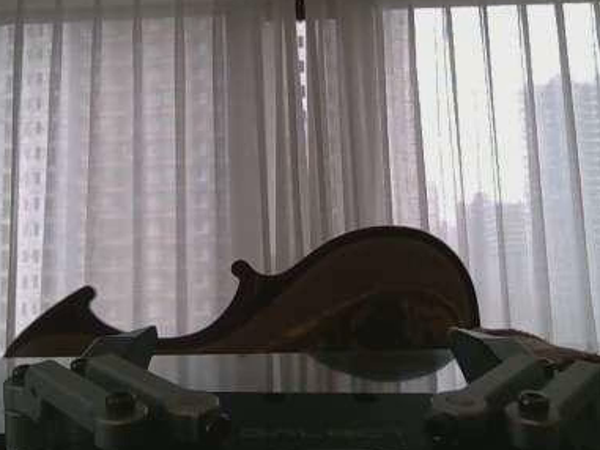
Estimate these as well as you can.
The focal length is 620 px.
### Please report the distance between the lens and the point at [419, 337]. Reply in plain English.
1.84 metres from the camera.

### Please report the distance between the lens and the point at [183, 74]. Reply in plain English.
2.82 metres from the camera.

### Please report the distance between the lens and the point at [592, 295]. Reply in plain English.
2.76 metres from the camera.

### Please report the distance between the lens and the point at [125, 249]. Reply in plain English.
2.75 metres from the camera.

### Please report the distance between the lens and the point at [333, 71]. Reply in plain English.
2.85 metres from the camera.

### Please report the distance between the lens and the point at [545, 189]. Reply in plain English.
2.80 metres from the camera.

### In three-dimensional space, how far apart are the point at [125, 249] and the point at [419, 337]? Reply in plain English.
1.47 metres

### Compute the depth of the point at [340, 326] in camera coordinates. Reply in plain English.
I'd estimate 1.89 metres.

